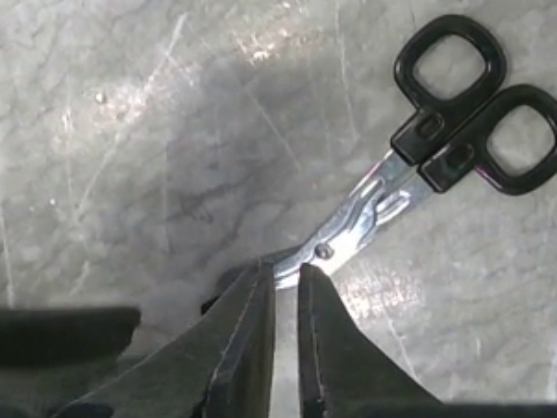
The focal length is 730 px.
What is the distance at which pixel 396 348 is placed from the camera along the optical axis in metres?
0.261

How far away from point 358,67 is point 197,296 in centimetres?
10.7

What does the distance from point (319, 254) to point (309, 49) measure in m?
0.072

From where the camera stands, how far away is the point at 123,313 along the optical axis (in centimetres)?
25.7

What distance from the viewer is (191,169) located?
27.1cm

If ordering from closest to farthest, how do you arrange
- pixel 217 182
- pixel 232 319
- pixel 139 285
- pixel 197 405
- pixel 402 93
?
pixel 197 405 → pixel 232 319 → pixel 402 93 → pixel 217 182 → pixel 139 285

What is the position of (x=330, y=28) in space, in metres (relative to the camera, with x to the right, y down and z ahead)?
(0.018, -0.061, 0.242)

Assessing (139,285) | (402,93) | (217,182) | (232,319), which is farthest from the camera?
(139,285)

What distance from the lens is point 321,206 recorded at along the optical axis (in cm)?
25.8

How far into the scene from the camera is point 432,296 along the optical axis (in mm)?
252

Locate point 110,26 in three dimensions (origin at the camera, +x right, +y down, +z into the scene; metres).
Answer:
(-0.062, -0.067, 0.268)

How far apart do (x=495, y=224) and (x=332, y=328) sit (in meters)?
0.148

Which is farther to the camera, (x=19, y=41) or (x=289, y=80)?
(x=19, y=41)

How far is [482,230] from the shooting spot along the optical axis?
0.241 metres

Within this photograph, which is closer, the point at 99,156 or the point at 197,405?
the point at 197,405

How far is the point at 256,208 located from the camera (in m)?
0.266

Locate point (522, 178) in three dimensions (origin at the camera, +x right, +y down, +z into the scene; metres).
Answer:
(0.079, -0.010, 0.232)

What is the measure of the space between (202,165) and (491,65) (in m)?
0.108

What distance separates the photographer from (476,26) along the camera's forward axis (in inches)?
8.88

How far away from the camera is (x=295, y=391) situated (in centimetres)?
27.9

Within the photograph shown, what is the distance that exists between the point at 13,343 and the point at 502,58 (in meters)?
0.173

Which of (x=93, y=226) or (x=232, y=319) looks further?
(x=93, y=226)
